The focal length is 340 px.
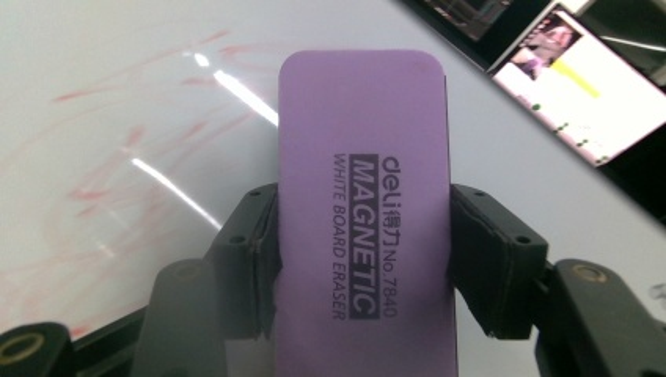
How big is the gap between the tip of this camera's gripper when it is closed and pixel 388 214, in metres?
0.03

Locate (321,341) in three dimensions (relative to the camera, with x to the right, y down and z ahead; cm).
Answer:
(-0.3, 3.8, 8.4)

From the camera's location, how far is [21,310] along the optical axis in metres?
0.11

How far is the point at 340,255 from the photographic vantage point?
3.38 inches

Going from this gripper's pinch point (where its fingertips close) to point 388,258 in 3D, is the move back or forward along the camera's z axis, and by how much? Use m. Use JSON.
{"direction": "back", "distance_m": 0.027}

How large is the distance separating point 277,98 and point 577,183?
4.85 inches

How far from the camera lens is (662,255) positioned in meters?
0.14

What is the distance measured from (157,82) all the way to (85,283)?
75 mm

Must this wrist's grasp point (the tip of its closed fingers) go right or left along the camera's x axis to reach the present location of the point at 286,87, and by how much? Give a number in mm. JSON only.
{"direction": "left", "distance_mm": 21}

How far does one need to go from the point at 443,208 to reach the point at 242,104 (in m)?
0.08

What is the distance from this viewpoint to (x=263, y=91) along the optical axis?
0.418ft

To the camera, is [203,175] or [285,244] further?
[203,175]

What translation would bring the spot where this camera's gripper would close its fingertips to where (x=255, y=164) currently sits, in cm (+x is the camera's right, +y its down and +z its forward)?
(-3.7, -1.5, 1.2)

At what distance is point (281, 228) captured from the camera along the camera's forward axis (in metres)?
0.09

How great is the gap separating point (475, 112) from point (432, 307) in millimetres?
84

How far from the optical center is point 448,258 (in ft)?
0.28

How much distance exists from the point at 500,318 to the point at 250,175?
0.09 metres

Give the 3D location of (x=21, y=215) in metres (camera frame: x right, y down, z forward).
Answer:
(-0.107, 0.010, 0.117)

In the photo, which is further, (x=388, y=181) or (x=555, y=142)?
(x=555, y=142)

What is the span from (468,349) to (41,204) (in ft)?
0.54

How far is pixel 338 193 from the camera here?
0.09 metres

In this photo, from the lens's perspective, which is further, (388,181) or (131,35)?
(131,35)

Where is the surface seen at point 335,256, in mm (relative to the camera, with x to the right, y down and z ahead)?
(1, 17, 86)

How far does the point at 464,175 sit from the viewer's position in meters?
0.13

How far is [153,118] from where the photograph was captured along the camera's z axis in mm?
124
